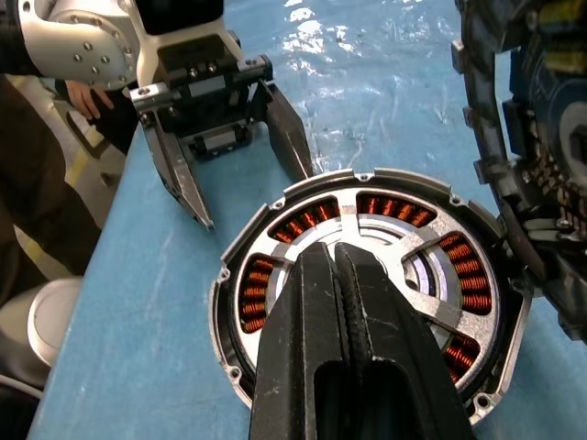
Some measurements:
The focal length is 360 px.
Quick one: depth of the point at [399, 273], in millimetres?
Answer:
approx. 111 millimetres
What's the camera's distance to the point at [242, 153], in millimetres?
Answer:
approx. 231 millimetres
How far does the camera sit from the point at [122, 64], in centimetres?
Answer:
approx. 25.2 centimetres
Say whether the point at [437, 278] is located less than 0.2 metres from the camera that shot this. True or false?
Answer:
true
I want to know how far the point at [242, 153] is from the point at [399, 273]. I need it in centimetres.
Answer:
approx. 14.8 centimetres
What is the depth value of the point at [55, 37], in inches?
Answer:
approx. 9.2 inches
